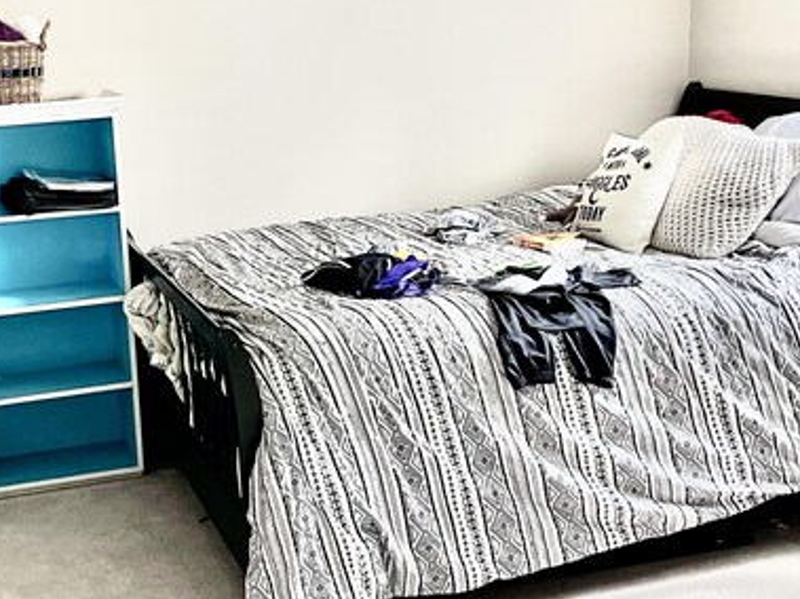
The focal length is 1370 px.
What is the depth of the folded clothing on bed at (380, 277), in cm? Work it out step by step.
Endpoints: (304, 275), (440, 274)
Real span ≈ 36.3 cm
Apparent span = √((440 - 304)² + (275 - 274)²) = 136 px
Depth = focal length × real span / apparent span = 1370 × 36.3 / 136 = 365.7 cm
